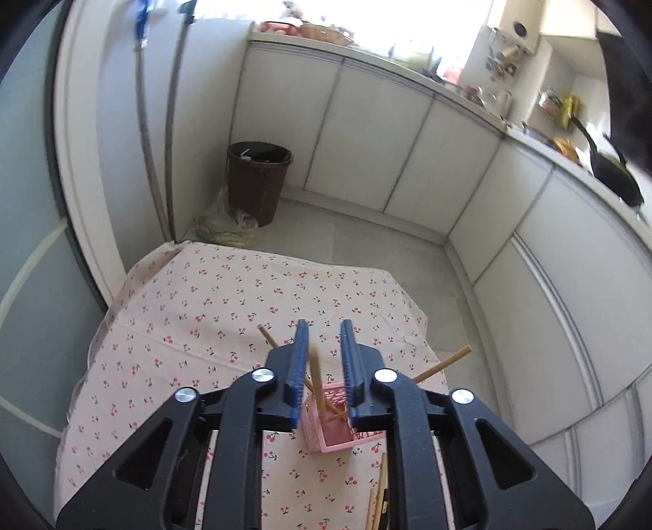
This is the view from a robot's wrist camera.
- Estimate the camera's range to the point at 439,129.
- Approximately 88.6 centimetres.
- Give the depth of the point at 397,244 relative to the camera.
- Approximately 121.0 centimetres.
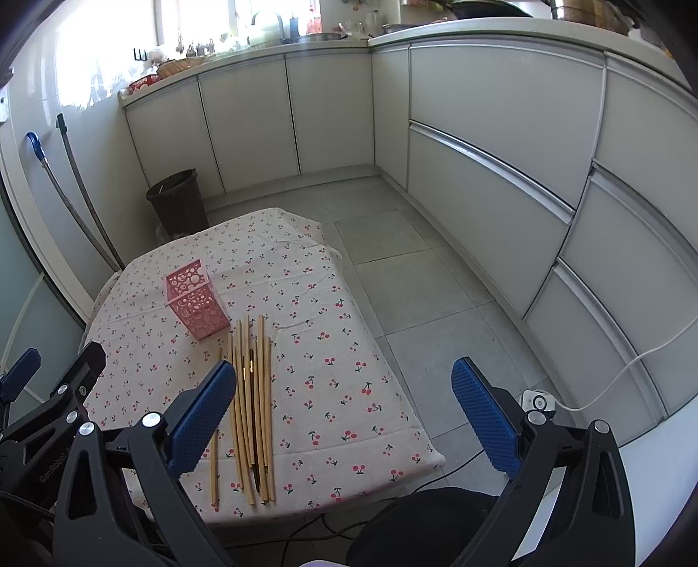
- Estimate the camera's range to the point at 325,158.
- Approximately 124.7 centimetres.
- Give the depth of the point at 345,503 relative to the camera.
- Approximately 23.3 centimetres.
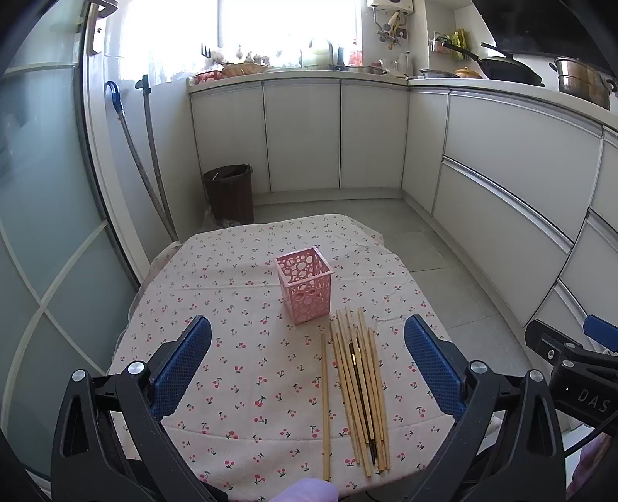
- Estimate the camera's range to the point at 340,146.
- Approximately 120.6 centimetres.
- Give the depth of the point at 434,87 relative to the camera.
- Approximately 79.4 centimetres.
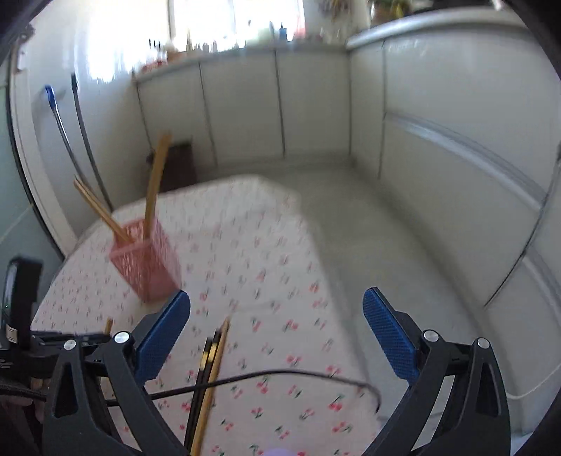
- Estimate the camera's range to the point at 245,229.
- Approximately 38.7 centimetres.
- Give the depth of the point at 187,123 relative to the camera.
- Approximately 103.0 centimetres.
